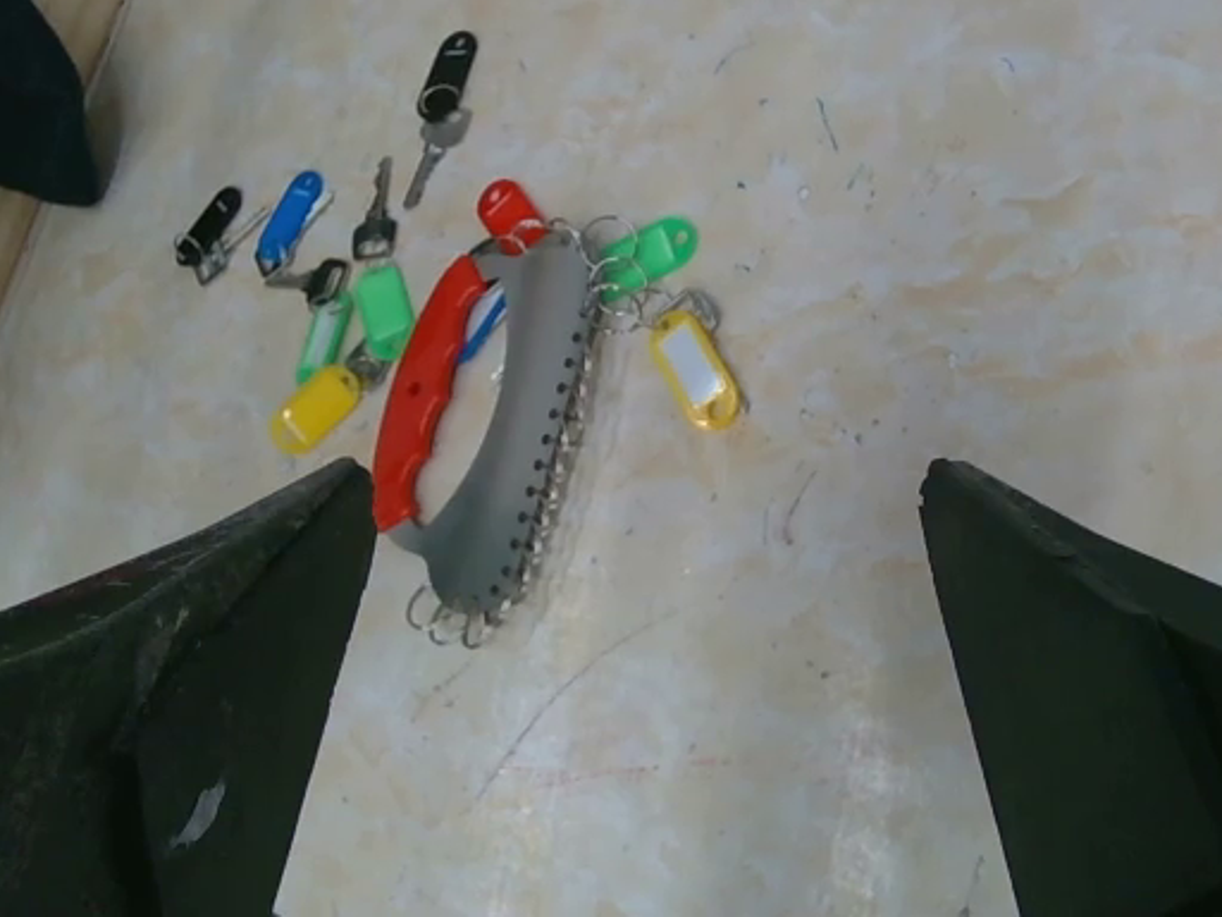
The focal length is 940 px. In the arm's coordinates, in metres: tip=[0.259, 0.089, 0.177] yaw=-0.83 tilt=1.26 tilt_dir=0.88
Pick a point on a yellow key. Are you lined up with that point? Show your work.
Yellow key: pixel (695, 373)
Where the gripper would land if it went straight down: (882, 589)
Gap right in the image ≈ -0.061 m
Gap up in the image ≈ 0.079 m
Image right, in the arm's axes = (cos(yaw), sin(yaw)) = (cos(-0.83), sin(-0.83)) = (0.675, -0.738)
Image up, in the arm's axes = (-sin(yaw), cos(yaw)) = (0.738, 0.675)
Move = gap right × image right + gap up × image up = -0.061 × (0.675, -0.738) + 0.079 × (0.738, 0.675) = (0.017, 0.098) m
Goal = tip + move = (0.259, 0.089) + (0.017, 0.098) = (0.276, 0.187) m
Distance to move = √(0.017² + 0.098²) = 0.099 m
Lined up (within 0.02 m)? 0.099 ≥ 0.02, so no
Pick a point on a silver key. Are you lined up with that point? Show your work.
Silver key: pixel (447, 134)
Where the gripper would land if it went straight down: (882, 589)
Gap right in the image ≈ -0.182 m
Gap up in the image ≈ 0.211 m
Image right, in the arm's axes = (cos(yaw), sin(yaw)) = (cos(-0.83), sin(-0.83)) = (0.675, -0.738)
Image up, in the arm's axes = (-sin(yaw), cos(yaw)) = (0.738, 0.675)
Move = gap right × image right + gap up × image up = -0.182 × (0.675, -0.738) + 0.211 × (0.738, 0.675) = (0.033, 0.277) m
Goal = tip + move = (0.259, 0.089) + (0.033, 0.277) = (0.292, 0.366) m
Distance to move = √(0.033² + 0.277²) = 0.279 m
Lined up (within 0.02 m)? 0.279 ≥ 0.02, so no
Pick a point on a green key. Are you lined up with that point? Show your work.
Green key: pixel (383, 297)
Where the gripper would land if it went straight down: (882, 589)
Gap right in the image ≈ -0.208 m
Gap up in the image ≈ 0.135 m
Image right, in the arm's axes = (cos(yaw), sin(yaw)) = (cos(-0.83), sin(-0.83)) = (0.675, -0.738)
Image up, in the arm's axes = (-sin(yaw), cos(yaw)) = (0.738, 0.675)
Move = gap right × image right + gap up × image up = -0.208 × (0.675, -0.738) + 0.135 × (0.738, 0.675) = (-0.041, 0.245) m
Goal = tip + move = (0.259, 0.089) + (-0.041, 0.245) = (0.218, 0.334) m
Distance to move = √((-0.041)² + 0.245²) = 0.248 m
Lined up (within 0.02 m)? 0.248 ≥ 0.02, so no
